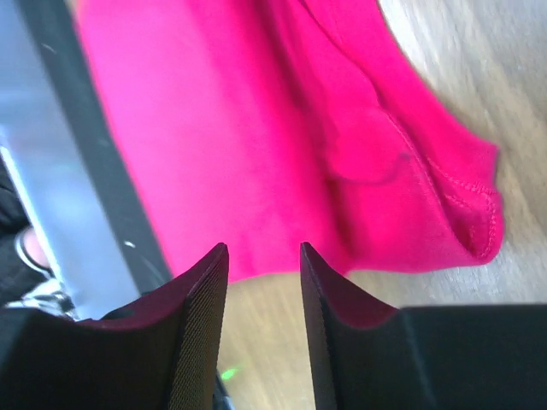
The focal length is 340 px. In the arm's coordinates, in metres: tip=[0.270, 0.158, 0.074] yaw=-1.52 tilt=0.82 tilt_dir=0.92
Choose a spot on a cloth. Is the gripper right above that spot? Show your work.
Cloth: at (276, 125)
Where the gripper would land: (312, 222)
Offset right in the image ≈ -0.023 m
Offset up in the image ≈ 0.047 m
Image right, in the arm's axes = (cos(yaw), sin(yaw)) = (cos(-1.52), sin(-1.52)) = (0.051, -0.999)
Image up, in the arm's axes = (-sin(yaw), cos(yaw)) = (0.999, 0.051)
Move = offset right × image right + offset up × image up = -0.023 × (0.051, -0.999) + 0.047 × (0.999, 0.051) = (0.046, 0.025) m
Goal = tip + move = (0.270, 0.158) + (0.046, 0.025) = (0.316, 0.183) m
Length of the move = √(0.046² + 0.025²) = 0.052 m
Lined up (within 0.02 m)? 0.052 ≥ 0.02, so no
